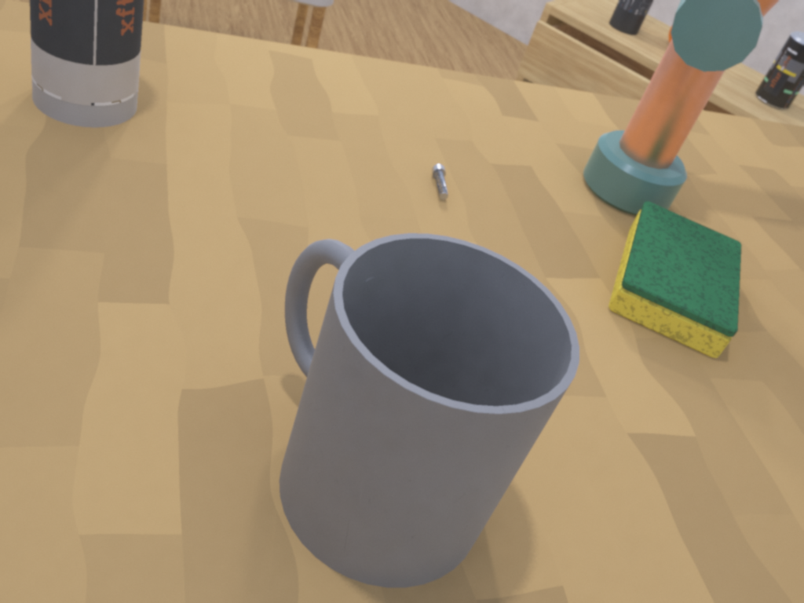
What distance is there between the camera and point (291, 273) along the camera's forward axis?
1.095 ft

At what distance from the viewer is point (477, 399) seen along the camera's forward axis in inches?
13.60

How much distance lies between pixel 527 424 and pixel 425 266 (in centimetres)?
8.4

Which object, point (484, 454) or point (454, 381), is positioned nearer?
point (484, 454)

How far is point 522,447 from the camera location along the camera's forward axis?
0.272 m

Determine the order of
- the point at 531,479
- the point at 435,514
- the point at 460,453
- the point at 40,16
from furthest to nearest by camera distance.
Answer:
the point at 40,16 > the point at 531,479 > the point at 435,514 > the point at 460,453

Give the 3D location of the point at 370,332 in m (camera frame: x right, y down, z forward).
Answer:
(-0.013, 0.013, 0.333)

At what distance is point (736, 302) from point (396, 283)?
269 mm

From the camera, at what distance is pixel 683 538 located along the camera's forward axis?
37.1cm

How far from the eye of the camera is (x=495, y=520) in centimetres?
35.0

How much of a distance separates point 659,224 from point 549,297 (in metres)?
0.270

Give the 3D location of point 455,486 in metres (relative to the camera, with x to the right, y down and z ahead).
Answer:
(0.018, 0.063, 0.271)

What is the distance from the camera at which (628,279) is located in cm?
47.6

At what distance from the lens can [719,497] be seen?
39.8 centimetres

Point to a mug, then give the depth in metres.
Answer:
[396, 442], 0.259 metres

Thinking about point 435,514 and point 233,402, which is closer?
point 435,514

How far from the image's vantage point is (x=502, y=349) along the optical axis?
0.326 meters

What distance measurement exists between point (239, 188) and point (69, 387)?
180 millimetres
